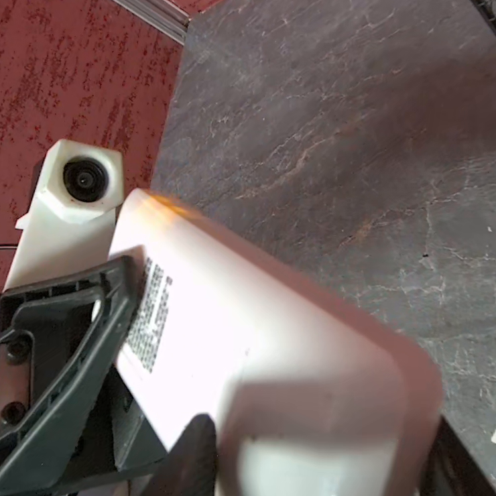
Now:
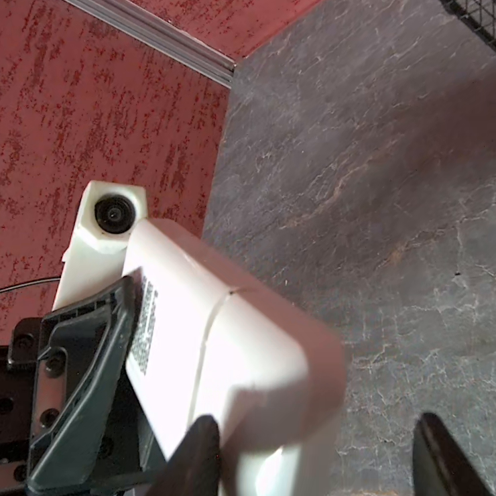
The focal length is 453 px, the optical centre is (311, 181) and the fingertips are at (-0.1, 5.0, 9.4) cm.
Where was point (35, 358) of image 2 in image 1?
out of view
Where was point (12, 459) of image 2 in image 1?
out of view
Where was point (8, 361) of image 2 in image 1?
out of view
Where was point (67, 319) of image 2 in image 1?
[37, 299]
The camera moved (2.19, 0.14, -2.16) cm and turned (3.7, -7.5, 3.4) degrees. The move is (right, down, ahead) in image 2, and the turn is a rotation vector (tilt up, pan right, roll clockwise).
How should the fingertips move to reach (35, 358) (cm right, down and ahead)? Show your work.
In image 1: out of view, so can't triangulate
Depth ≈ 19.7 cm
Right of the camera ≈ -12.0 cm
Down from the camera ≈ 7.3 cm
Offset = (right, down, depth) - fingertips = (-12.0, 7.3, 19.7) - (-0.1, 5.0, 9.4) = (-11.9, 2.3, 10.3) cm
Between the fingers? no
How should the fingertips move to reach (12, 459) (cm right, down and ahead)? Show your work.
In image 1: out of view, so can't triangulate
Depth ≈ 18.4 cm
Right of the camera ≈ -12.2 cm
Down from the camera ≈ 10.6 cm
Offset = (right, down, depth) - fingertips = (-12.2, 10.6, 18.4) - (-0.1, 5.0, 9.4) = (-12.1, 5.6, 9.0) cm
Between the fingers? no
